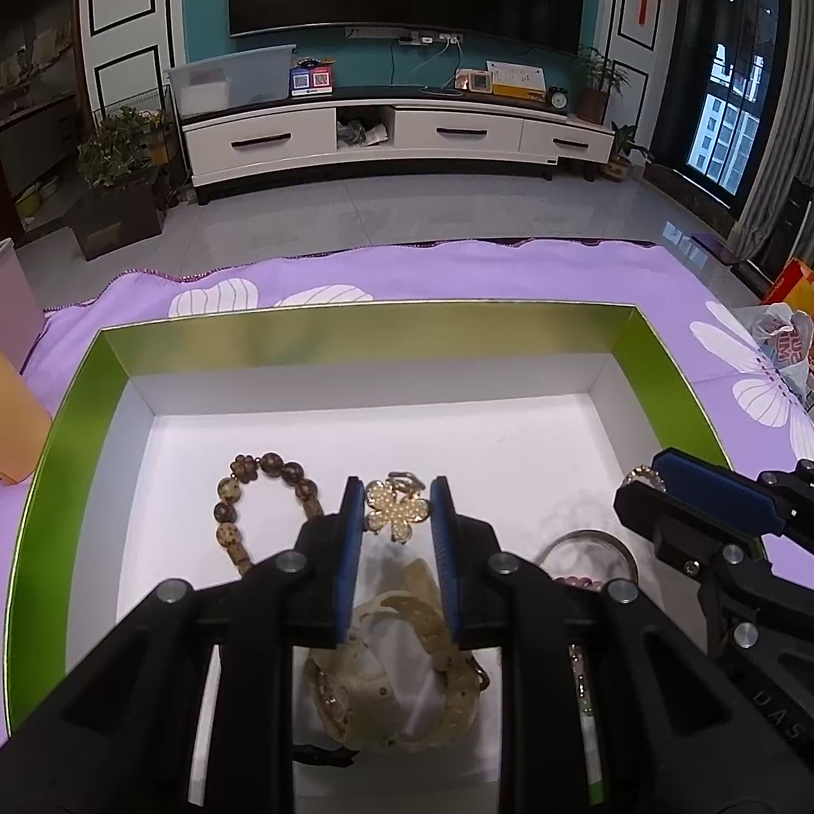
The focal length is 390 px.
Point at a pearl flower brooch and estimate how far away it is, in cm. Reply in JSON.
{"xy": [395, 510], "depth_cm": 12.1}
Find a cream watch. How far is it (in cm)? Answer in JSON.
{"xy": [395, 661], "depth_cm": 13.4}
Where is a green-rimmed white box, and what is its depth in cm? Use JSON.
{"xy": [74, 443], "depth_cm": 12.8}
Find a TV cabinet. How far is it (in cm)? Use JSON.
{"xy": [395, 135], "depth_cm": 138.7}
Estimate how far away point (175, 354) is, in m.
0.171
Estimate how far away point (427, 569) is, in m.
0.145
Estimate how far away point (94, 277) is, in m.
1.086
